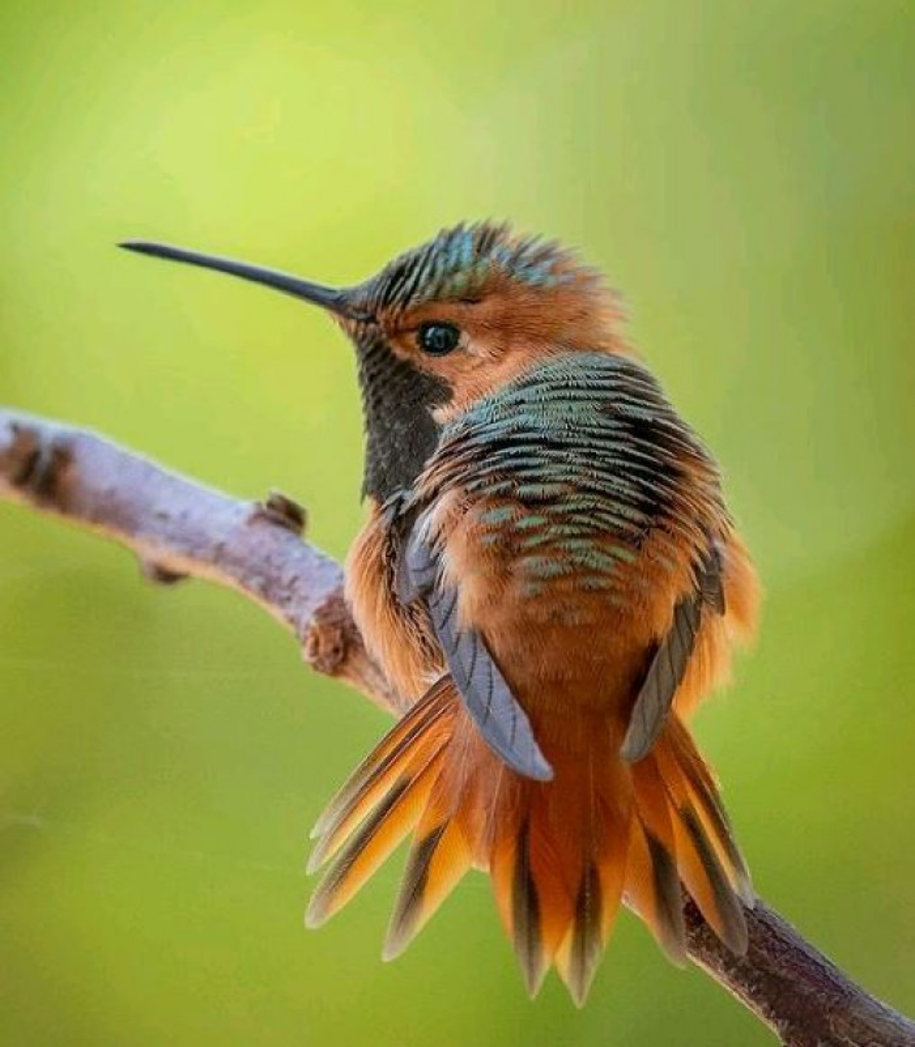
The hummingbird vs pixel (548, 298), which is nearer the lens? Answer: the hummingbird
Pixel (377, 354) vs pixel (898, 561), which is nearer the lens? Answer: pixel (377, 354)
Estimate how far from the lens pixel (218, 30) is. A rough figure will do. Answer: 21 cm
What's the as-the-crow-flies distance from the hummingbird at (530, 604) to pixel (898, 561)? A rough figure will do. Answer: 8 cm
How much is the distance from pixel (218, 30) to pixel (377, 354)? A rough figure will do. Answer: 5 cm
